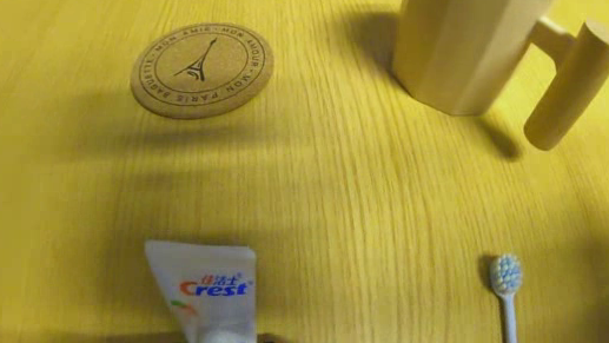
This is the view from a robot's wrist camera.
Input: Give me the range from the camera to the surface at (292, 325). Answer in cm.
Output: The surface at (292, 325) appears at a camera distance of 15.7 centimetres.
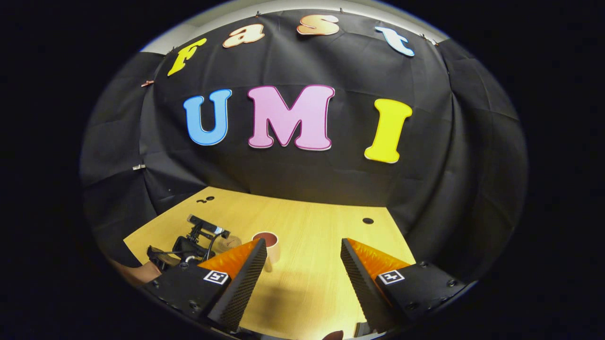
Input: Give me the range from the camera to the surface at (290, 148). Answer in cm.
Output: The surface at (290, 148) appears at a camera distance of 62.3 centimetres.
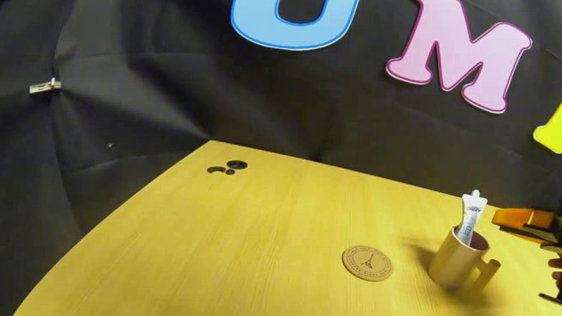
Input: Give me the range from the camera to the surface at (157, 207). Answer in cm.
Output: The surface at (157, 207) appears at a camera distance of 48.3 centimetres.
